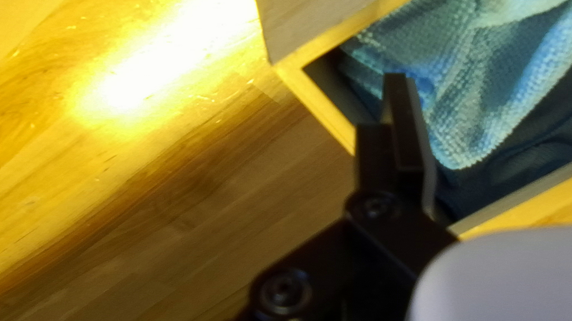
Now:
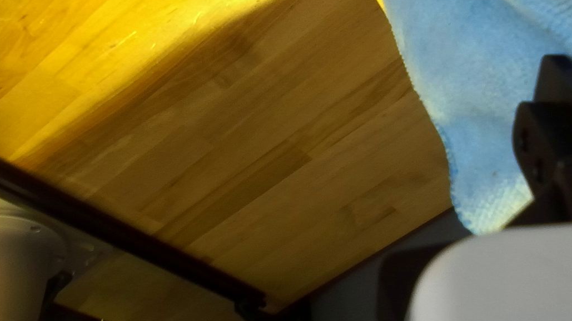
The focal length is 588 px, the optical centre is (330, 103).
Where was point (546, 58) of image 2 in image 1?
moved
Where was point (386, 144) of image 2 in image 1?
hidden
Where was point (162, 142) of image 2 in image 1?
[107, 291]
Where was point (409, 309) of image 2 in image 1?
on the gripper
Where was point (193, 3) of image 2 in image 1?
[138, 147]
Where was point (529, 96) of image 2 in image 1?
moved
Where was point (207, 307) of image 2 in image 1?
out of view
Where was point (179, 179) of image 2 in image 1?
out of view
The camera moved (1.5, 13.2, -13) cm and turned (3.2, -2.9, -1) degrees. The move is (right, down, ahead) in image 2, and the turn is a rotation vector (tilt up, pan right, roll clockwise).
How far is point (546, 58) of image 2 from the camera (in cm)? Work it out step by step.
Same point in image 1: it moved, so can't triangulate
Depth by eye ≈ 14.4 cm
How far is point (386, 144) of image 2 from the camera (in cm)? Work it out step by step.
Same point in image 1: hidden, so can't triangulate
Depth by eye ≈ 65.4 cm
